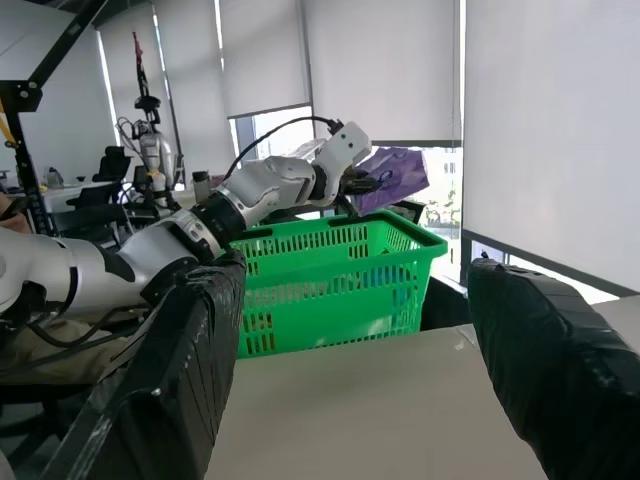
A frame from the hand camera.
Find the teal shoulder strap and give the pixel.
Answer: not found
Please tell me the depth of the green basket seen at <330, 281> as seen from the camera. Report lengths in metres.
Answer: 0.580
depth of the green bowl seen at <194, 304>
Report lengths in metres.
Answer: no green bowl visible
